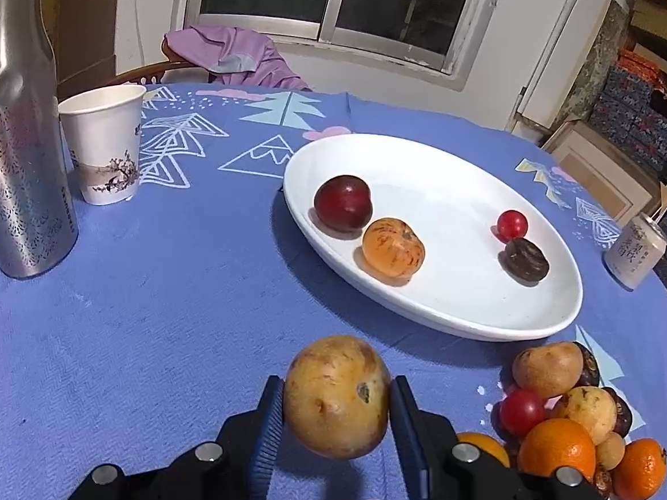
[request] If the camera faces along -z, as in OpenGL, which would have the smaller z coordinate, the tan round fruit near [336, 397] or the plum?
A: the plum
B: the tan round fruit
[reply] A
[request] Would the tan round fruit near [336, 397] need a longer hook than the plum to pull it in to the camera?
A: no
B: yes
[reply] A
